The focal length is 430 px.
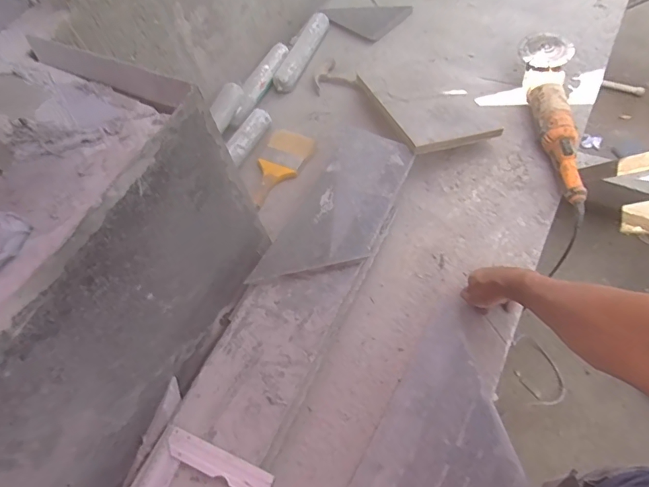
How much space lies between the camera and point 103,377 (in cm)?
51.6

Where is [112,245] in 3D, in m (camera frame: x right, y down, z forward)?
(-0.223, 0.002, 0.451)

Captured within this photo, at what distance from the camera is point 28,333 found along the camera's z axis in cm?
39.9

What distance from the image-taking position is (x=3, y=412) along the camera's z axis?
0.404 metres

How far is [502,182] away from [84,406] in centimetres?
80.4

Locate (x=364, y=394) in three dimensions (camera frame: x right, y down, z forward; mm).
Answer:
(65, 244, 695)

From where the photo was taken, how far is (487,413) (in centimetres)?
63.9

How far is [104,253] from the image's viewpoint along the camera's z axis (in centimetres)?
44.4

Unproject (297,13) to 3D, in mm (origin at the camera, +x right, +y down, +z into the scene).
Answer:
(-74, -621, 1158)

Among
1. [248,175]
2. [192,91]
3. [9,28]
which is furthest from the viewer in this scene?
[248,175]

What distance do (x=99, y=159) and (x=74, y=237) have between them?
0.105 metres

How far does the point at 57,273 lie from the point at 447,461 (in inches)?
21.90

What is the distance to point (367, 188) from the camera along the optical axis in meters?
0.791

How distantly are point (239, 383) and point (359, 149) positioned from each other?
47.5cm

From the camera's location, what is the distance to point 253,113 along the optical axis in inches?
38.51

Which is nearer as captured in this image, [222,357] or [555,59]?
[222,357]

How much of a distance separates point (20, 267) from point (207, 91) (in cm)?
65.0

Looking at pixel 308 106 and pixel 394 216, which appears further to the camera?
pixel 308 106

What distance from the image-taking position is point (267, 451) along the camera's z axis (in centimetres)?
60.5

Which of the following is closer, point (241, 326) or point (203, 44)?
point (241, 326)

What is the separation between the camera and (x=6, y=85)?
15.45 inches

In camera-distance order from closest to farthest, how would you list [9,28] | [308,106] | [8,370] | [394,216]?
1. [8,370]
2. [9,28]
3. [394,216]
4. [308,106]

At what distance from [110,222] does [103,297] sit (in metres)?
0.087
